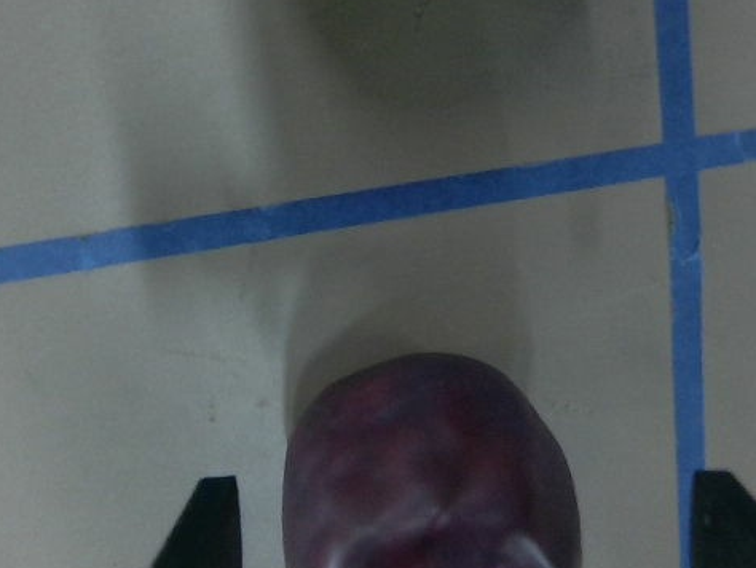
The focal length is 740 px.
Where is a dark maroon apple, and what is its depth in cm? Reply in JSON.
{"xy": [428, 497], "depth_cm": 15.8}
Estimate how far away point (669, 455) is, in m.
0.241
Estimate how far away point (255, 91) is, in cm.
19.4
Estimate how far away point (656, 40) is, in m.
0.204
